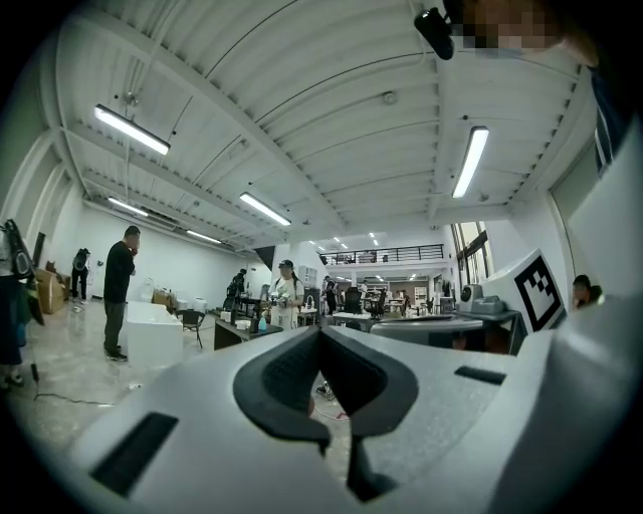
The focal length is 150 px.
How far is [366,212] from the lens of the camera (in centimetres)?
311.1

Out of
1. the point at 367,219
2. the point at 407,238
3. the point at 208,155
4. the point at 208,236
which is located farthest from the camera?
the point at 407,238

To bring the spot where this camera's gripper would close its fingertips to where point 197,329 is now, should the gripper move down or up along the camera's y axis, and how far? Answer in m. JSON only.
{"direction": "down", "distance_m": 1.333}

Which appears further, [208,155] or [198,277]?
[198,277]

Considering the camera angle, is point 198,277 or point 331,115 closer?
point 331,115

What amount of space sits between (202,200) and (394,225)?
13.304 ft

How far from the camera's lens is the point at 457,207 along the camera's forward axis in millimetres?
2422

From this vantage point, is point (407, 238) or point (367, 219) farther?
point (407, 238)

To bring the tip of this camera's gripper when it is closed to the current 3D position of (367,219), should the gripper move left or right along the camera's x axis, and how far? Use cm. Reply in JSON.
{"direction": "right", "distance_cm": 110.9}

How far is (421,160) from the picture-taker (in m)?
1.601

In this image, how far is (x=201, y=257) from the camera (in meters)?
4.225

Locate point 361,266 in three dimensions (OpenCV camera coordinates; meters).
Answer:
(1.469, 0.488, 5.177)

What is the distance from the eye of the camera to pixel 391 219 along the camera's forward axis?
126.46 inches

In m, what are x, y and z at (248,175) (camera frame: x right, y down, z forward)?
(-1.129, -1.243, 2.134)

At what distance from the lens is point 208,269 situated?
172.65 inches

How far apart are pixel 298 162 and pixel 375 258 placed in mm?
4121

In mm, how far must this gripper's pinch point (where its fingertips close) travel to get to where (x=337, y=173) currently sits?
2336

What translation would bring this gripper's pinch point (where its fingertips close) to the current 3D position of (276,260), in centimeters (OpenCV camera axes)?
(-129.9, 18.5, 437.3)

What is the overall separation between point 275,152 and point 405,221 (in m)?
2.897

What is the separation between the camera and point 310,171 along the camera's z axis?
2.072 metres

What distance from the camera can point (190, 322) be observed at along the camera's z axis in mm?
1971

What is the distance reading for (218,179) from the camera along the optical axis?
2.171 m

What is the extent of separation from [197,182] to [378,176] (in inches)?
123.57

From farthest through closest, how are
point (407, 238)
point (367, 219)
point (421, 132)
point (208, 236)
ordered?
point (407, 238) → point (208, 236) → point (367, 219) → point (421, 132)

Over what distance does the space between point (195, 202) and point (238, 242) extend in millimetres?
1877

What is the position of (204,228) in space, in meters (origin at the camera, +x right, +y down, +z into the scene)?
(-3.392, -0.719, 3.812)

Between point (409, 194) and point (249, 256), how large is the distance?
198.96 inches
